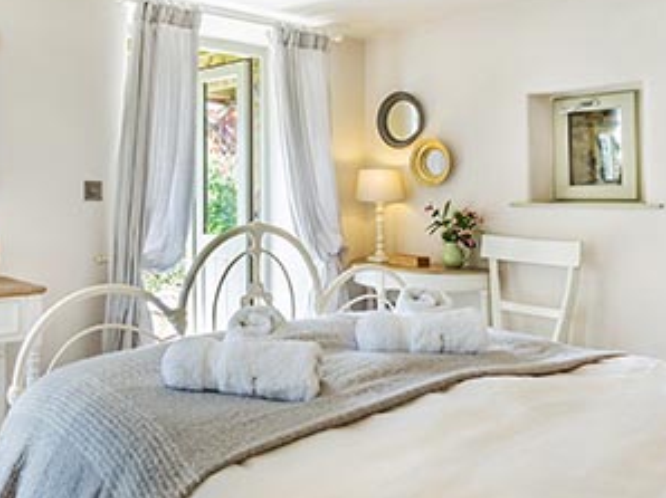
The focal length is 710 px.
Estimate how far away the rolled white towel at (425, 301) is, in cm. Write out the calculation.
Edge pixels: (395, 301), (449, 301)
True span ≈ 17.4 cm
Span in pixels = 449 - 395 = 54 px
Depth = focal length × true span / span in pixels = 710 × 17.4 / 54 = 228.8 cm
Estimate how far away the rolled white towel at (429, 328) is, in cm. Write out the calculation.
Edge pixels: (354, 331), (487, 331)
True span ≈ 38.2 cm
Span in pixels = 487 - 354 = 133 px
Depth = focal length × true span / span in pixels = 710 × 38.2 / 133 = 203.9 cm
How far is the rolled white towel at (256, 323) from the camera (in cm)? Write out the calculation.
Edge pixels: (227, 322), (285, 322)
True span ≈ 16.3 cm
Span in pixels = 285 - 227 = 58 px
Depth = focal length × true span / span in pixels = 710 × 16.3 / 58 = 199.5 cm
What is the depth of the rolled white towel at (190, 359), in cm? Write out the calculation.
Edge pixels: (160, 363), (215, 363)
True span ≈ 13.0 cm
Span in pixels = 215 - 160 = 55 px
Depth = focal length × true span / span in pixels = 710 × 13.0 / 55 = 167.8 cm
